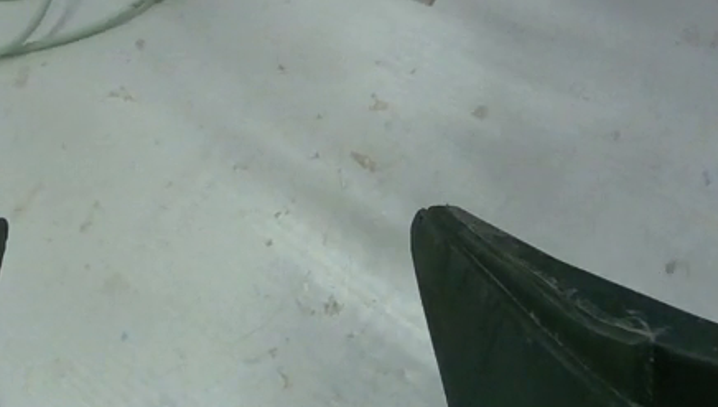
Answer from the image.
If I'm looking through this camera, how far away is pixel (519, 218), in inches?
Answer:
About 9.9 in from the camera.
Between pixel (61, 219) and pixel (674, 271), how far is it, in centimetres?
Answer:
Just about 22.1 cm.
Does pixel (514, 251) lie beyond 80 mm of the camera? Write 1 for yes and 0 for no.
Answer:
1
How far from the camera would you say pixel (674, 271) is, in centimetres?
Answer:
23.7 cm, roughly.
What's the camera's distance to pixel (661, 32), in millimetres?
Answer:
I'd say 265 mm.
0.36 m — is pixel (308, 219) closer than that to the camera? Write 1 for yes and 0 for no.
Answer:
1
